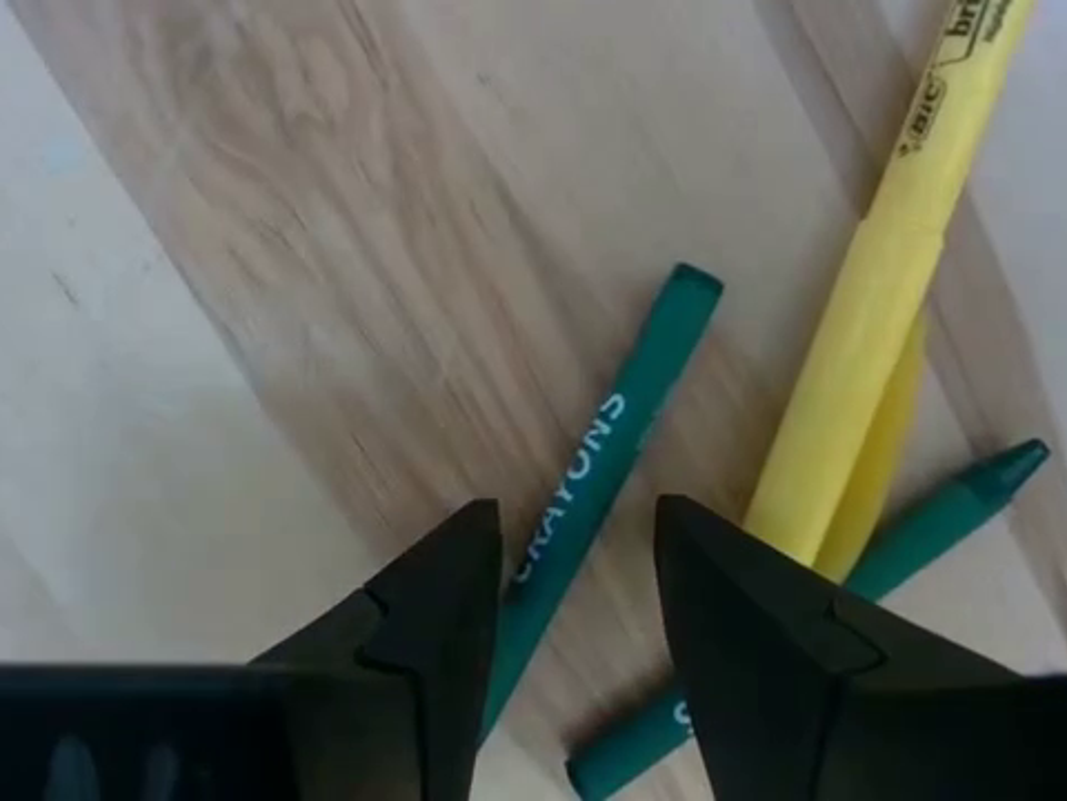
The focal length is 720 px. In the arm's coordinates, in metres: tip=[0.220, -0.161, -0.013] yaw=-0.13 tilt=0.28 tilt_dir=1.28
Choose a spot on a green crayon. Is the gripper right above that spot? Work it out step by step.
Green crayon: at (603, 477)
Spot straight below the gripper: (580, 533)
Gap right in the picture ≈ 0.003 m
Gap up in the picture ≈ 0.009 m
Picture right, in the arm's axes = (cos(yaw), sin(yaw)) = (cos(-0.13), sin(-0.13)) = (0.992, -0.130)
Picture up, in the arm's axes = (-sin(yaw), cos(yaw)) = (0.130, 0.992)
Move = gap right * picture right + gap up * picture up = 0.003 * (0.992, -0.130) + 0.009 * (0.130, 0.992) = (0.004, 0.009) m
Goal = tip + move = (0.220, -0.161) + (0.004, 0.009) = (0.224, -0.152) m
Length of the move = sqrt(0.004^2 + 0.009^2) = 0.010 m
Lined up (within 0.02 m)? 0.010 < 0.02, so yes
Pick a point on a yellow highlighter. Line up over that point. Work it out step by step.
Yellow highlighter: at (888, 292)
Spot straight below the gripper: (580, 533)
Gap right in the picture ≈ 0.040 m
Gap up in the picture ≈ 0.035 m
Picture right, in the arm's axes = (cos(yaw), sin(yaw)) = (cos(-0.13), sin(-0.13)) = (0.992, -0.130)
Picture up, in the arm's axes = (-sin(yaw), cos(yaw)) = (0.130, 0.992)
Move = gap right * picture right + gap up * picture up = 0.040 * (0.992, -0.130) + 0.035 * (0.130, 0.992) = (0.044, 0.030) m
Goal = tip + move = (0.220, -0.161) + (0.044, 0.030) = (0.264, -0.131) m
Length of the move = sqrt(0.044^2 + 0.030^2) = 0.053 m
Already lined up (within 0.02 m)? 0.053 >= 0.02, so no
